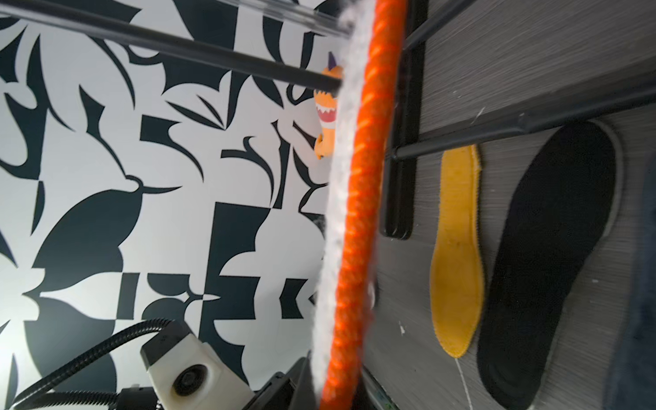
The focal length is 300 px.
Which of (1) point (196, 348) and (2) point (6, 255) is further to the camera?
(2) point (6, 255)

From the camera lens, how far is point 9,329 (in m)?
0.620

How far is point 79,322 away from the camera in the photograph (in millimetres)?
657

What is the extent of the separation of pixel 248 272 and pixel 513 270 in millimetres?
624

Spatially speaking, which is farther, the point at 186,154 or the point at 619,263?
the point at 186,154

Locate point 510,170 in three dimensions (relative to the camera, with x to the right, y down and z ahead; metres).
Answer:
(0.179, -0.032, 0.284)

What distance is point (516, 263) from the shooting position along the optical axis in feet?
0.873

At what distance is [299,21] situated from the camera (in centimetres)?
75.0

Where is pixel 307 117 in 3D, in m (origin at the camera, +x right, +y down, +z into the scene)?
(-0.055, -0.219, 0.786)

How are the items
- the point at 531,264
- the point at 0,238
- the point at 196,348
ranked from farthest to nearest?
the point at 0,238 > the point at 531,264 > the point at 196,348

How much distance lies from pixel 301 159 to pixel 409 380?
1.757 feet

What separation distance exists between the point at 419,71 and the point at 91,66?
0.676 m

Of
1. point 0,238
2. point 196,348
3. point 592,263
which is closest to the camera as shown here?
point 196,348

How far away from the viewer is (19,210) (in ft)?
1.986

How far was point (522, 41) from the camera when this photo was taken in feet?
0.916

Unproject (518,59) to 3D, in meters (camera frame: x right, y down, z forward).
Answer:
(0.188, -0.135, 0.283)

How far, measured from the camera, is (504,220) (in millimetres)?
288

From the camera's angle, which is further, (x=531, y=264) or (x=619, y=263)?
(x=531, y=264)

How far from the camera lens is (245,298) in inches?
30.00

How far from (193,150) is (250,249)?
262mm

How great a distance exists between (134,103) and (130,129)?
56mm

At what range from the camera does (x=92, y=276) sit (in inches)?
25.84

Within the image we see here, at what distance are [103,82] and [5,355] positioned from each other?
0.557m
